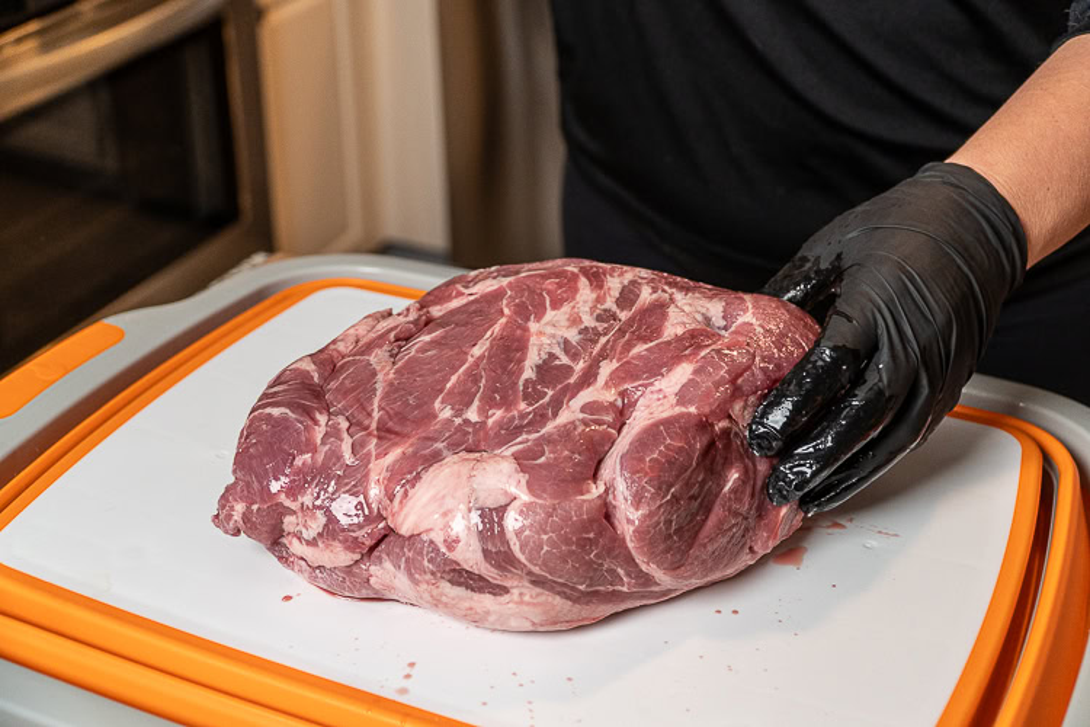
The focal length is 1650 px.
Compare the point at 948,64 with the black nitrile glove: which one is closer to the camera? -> The black nitrile glove
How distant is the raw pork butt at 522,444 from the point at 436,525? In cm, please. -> 5.3 centimetres
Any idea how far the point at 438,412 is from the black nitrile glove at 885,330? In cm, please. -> 20.3 centimetres
